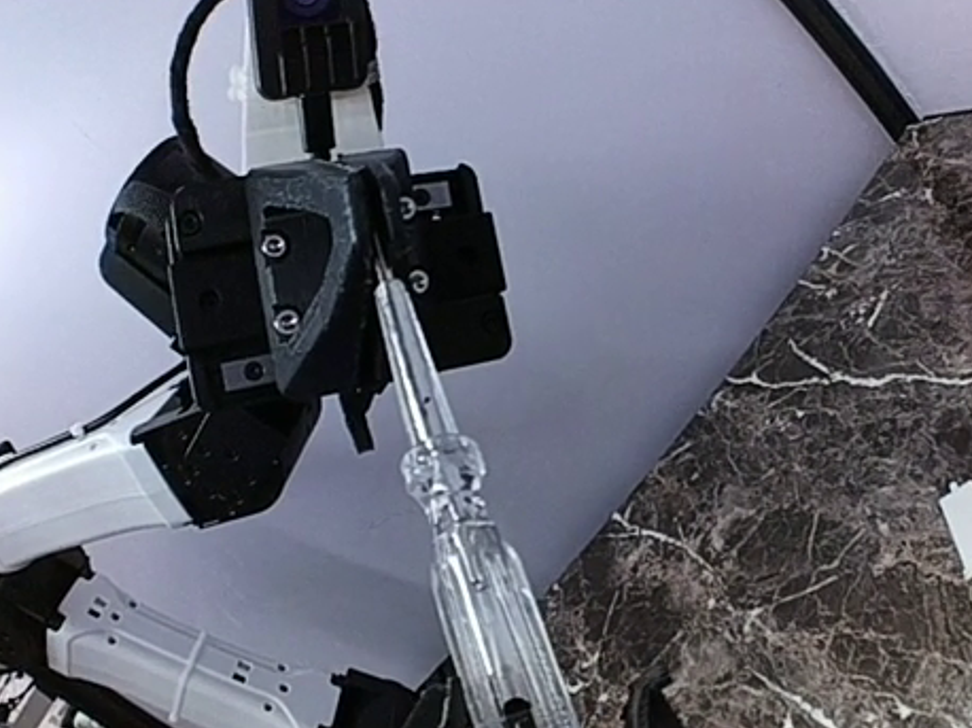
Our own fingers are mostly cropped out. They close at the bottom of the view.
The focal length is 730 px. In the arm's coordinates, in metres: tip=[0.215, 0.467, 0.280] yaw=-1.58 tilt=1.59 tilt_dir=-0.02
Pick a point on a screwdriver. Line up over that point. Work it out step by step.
Screwdriver: pixel (487, 612)
Where the gripper would land: (542, 716)
Gap right in the image ≈ 0.002 m
Gap up in the image ≈ 0.010 m
Image right, in the arm's axes = (cos(yaw), sin(yaw)) = (cos(-1.58), sin(-1.58)) = (-0.009, -1.000)
Image up, in the arm's axes = (-sin(yaw), cos(yaw)) = (1.000, -0.009)
Move = gap right × image right + gap up × image up = 0.002 × (-0.009, -1.000) + 0.010 × (1.000, -0.009) = (0.010, -0.002) m
Target = tip + move = (0.215, 0.467) + (0.010, -0.002) = (0.225, 0.465) m
Distance to move = √(0.010² + (-0.002)²) = 0.010 m
Already lined up (within 0.02 m)? 0.010 < 0.02, so yes
